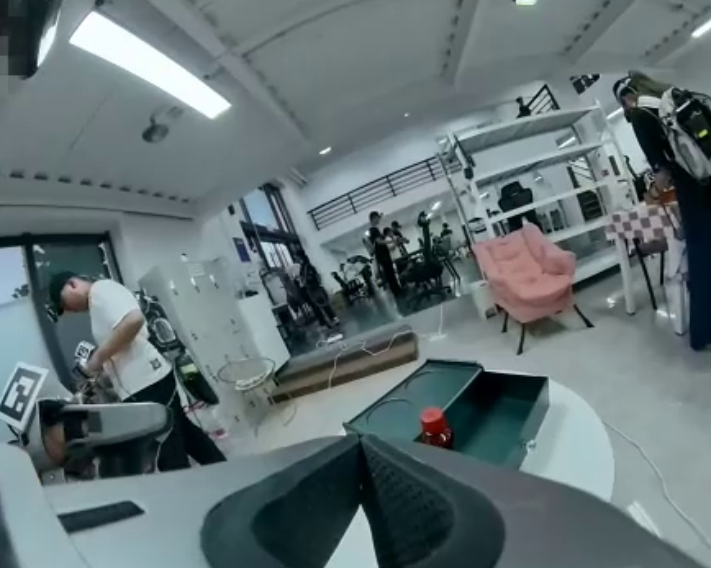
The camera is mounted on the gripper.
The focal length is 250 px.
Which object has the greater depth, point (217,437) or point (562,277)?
point (217,437)
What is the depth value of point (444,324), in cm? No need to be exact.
284 cm
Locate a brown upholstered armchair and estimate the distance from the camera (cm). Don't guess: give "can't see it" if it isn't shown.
can't see it
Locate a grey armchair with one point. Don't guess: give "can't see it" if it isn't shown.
can't see it
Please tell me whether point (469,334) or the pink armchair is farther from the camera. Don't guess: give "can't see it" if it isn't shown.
point (469,334)
